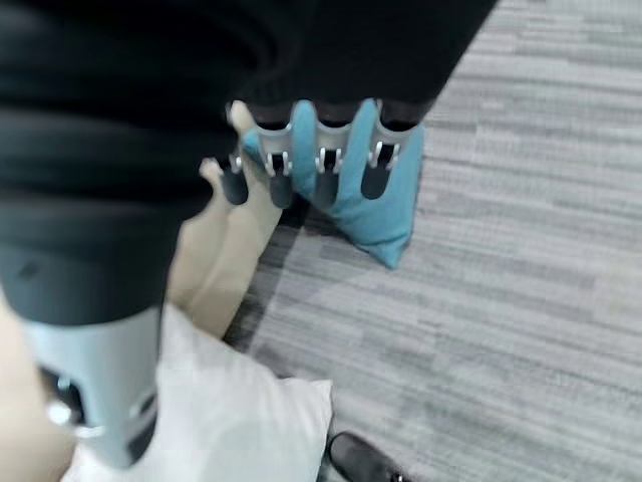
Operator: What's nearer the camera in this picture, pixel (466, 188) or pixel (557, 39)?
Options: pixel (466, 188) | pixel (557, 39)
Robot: pixel (466, 188)
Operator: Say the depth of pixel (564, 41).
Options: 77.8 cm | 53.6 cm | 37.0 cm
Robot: 77.8 cm
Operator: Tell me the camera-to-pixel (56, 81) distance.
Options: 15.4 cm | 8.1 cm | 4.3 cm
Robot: 4.3 cm
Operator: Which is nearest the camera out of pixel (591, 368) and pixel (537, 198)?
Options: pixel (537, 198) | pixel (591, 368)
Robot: pixel (591, 368)
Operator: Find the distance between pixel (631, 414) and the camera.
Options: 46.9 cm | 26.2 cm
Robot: 46.9 cm
